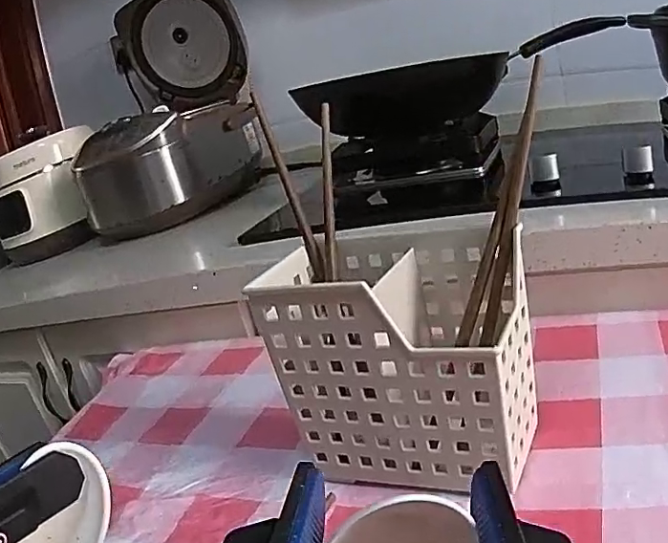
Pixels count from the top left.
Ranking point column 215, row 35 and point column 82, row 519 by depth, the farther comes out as point column 215, row 35.
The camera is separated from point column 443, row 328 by 38.4 cm.
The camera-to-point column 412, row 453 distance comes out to 34.2 cm.
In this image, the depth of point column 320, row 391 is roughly 35.9 cm.
